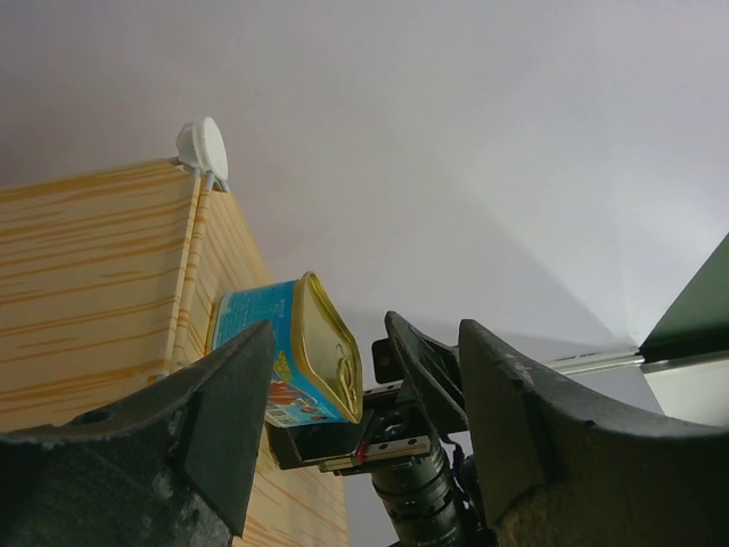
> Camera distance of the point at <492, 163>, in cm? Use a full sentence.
Measured from the camera, the point at <492, 163> is 47.7 centimetres away.
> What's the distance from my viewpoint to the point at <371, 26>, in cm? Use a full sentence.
The range from the camera to the point at <371, 26> is 35.3 centimetres.
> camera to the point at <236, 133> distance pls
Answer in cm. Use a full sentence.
The point at <236, 133> appears at a camera distance of 40.5 centimetres.
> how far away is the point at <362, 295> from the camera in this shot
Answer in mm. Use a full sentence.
The distance between the lens and the point at <362, 295> is 623 millimetres.
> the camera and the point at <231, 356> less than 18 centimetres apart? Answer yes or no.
Yes
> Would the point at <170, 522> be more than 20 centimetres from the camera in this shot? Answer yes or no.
No
